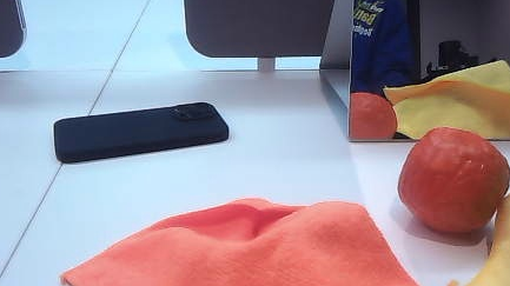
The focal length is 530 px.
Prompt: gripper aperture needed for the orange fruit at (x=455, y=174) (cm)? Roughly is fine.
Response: 7 cm

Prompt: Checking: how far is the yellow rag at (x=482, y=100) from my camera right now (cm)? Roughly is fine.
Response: 51 cm

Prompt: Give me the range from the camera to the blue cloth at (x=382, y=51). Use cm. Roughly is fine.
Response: 50 cm

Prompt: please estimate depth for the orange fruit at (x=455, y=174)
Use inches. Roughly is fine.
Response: 14 in

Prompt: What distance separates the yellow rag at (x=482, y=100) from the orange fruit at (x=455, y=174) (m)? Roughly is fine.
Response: 0.20 m

